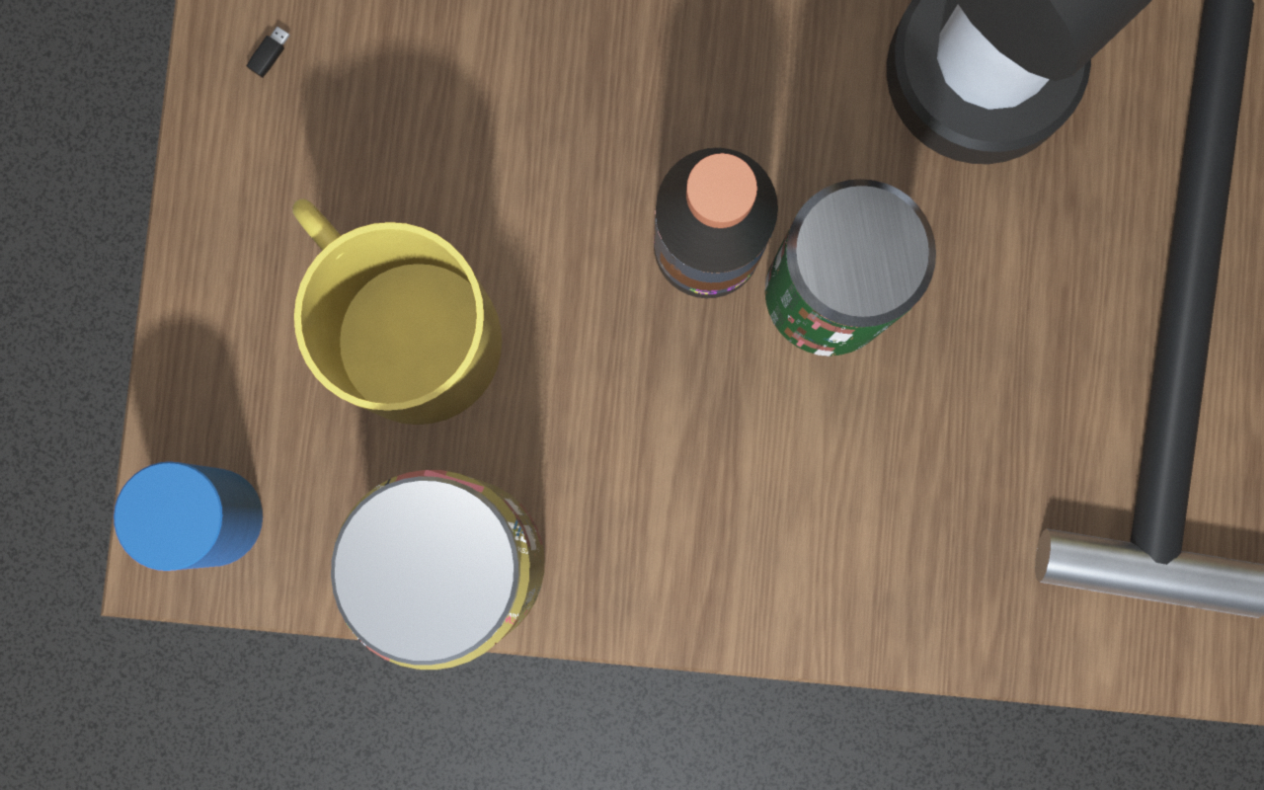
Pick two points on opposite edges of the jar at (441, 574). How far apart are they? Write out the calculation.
True size ~ 8.3 cm
Opposite edges: (373, 489), (496, 642)
Size in the image = sqrt((496 - 373)**2 + (642 - 489)**2) = 196 px
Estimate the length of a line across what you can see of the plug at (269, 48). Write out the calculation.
True size ~ 2.7 cm
Opposite edges: (254, 72), (282, 31)
Size in the image = sqrt((282 - 254)**2 + (72 - 31)**2) = 50 px
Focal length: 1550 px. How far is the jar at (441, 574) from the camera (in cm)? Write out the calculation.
Depth = focal length * true size / size in the image = 1550 * 8.3 / 196 = 65.6 cm
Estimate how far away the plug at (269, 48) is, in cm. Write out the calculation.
Depth = focal length * true size / size in the image = 1550 * 2.7 / 50 = 83.7 cm
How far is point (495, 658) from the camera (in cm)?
168.3
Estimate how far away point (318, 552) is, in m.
0.79
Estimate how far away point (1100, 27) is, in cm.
60.7
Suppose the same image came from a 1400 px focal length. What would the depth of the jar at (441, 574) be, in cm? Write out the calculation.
Depth = focal length * true size / size in the image = 1400 * 8.3 / 196 = 59.3 cm
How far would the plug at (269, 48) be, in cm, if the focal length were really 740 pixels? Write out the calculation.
Depth = focal length * true size / size in the image = 740 * 2.7 / 50 = 40.0 cm
